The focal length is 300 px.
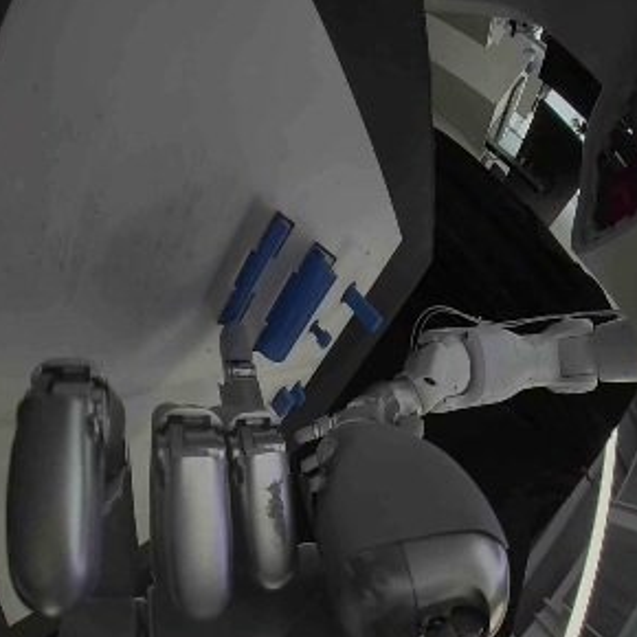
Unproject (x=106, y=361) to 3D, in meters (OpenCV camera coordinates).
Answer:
(-0.093, 0.012, 0.109)

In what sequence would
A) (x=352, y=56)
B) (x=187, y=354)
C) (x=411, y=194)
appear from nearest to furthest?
(x=352, y=56)
(x=187, y=354)
(x=411, y=194)

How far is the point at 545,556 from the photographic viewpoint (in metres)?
1.748

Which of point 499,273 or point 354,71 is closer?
point 354,71

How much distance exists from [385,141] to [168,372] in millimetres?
194

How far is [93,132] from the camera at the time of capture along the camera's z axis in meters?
0.063

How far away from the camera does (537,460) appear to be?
1.169 meters

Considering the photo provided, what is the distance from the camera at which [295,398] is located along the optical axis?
0.338 metres

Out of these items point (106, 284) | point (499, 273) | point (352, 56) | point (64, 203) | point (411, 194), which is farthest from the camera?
point (499, 273)

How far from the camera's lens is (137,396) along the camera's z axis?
13.9cm

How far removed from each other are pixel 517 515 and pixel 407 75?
1618 mm

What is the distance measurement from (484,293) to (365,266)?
48.68 inches

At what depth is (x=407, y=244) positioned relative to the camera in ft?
1.434

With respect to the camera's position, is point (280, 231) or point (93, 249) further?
point (280, 231)

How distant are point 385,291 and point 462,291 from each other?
1.022 m

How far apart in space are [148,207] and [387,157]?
0.188 meters

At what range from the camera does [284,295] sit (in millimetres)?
173

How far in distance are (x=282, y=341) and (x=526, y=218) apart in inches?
62.06

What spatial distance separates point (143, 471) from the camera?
162mm

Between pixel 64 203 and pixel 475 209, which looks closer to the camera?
pixel 64 203

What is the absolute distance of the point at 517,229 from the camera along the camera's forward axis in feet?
4.214

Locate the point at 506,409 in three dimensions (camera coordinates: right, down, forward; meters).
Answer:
(0.903, 0.316, 1.223)

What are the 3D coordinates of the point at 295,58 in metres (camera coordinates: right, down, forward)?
(-0.008, -0.087, 0.107)
